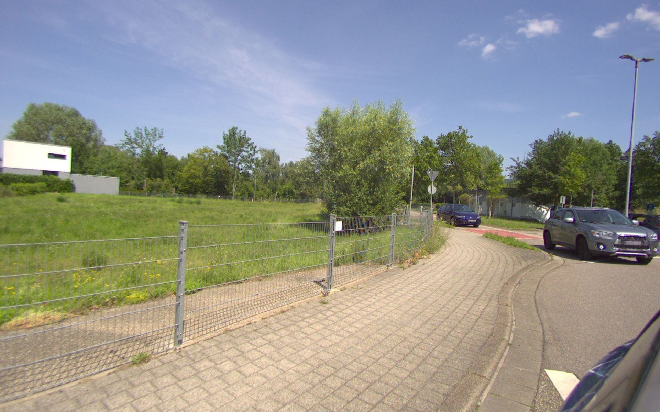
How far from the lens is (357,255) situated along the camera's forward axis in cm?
765

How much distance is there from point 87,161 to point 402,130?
232 feet

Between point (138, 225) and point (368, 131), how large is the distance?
13078 millimetres

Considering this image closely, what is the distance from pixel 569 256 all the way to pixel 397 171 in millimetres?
8306

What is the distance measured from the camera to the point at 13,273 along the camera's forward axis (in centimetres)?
665

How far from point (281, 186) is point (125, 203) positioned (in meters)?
42.8

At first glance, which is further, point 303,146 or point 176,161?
point 176,161

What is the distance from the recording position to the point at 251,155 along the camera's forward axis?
6874 cm

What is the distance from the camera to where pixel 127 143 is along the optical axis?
66630 millimetres

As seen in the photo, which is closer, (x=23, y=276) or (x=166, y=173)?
(x=23, y=276)

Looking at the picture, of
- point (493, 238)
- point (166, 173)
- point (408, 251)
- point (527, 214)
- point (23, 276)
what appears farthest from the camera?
point (166, 173)

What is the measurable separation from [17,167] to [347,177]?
53.5 metres

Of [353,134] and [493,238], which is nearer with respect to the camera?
[493,238]

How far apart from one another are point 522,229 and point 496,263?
15.4 metres

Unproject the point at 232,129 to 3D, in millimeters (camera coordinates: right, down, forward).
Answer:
(-17801, -13261, 64996)

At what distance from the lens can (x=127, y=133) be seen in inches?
2536

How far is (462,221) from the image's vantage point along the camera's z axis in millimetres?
22344

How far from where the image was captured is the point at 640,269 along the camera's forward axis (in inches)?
329

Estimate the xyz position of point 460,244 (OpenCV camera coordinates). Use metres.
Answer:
(4.44, 1.35, 11.26)

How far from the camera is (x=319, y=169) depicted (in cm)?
1938

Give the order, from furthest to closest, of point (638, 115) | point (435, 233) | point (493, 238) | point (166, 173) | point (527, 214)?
point (166, 173), point (527, 214), point (638, 115), point (493, 238), point (435, 233)

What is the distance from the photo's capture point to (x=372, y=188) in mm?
17168

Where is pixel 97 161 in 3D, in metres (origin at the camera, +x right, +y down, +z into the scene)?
(-43.22, -7.32, 64.62)
